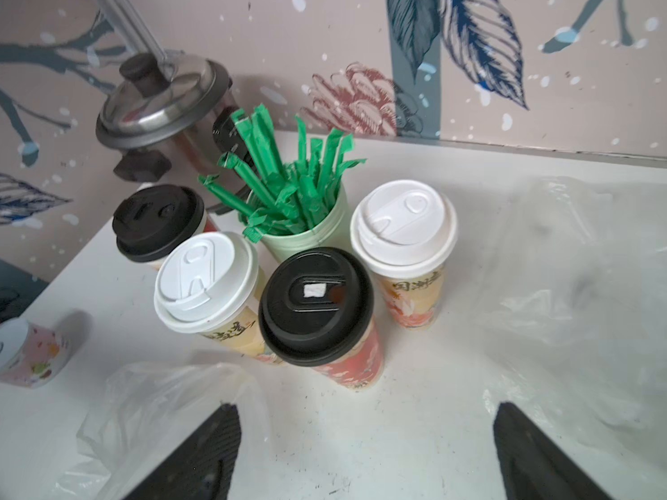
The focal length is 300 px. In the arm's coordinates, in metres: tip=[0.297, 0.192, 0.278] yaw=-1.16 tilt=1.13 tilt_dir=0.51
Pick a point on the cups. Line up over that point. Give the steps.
Cups: pixel (315, 301)
Going straight down, the gripper lands at: (421, 472)
Offset right in the picture ≈ -0.056 m
Offset up in the picture ≈ 0.087 m
Picture right, in the arm's axes = (cos(yaw), sin(yaw)) = (cos(-1.16), sin(-1.16)) = (0.399, -0.917)
Picture up, in the arm's axes = (-sin(yaw), cos(yaw)) = (0.917, 0.399)
Move = offset right * picture right + offset up * picture up = -0.056 * (0.399, -0.917) + 0.087 * (0.917, 0.399) = (0.057, 0.086) m
New position = tip + move = (0.297, 0.192) + (0.057, 0.086) = (0.354, 0.278) m
Distance to move = sqrt(0.057^2 + 0.086^2) = 0.103 m
Lined up before the move (within 0.02 m)? 0.103 >= 0.02, so no
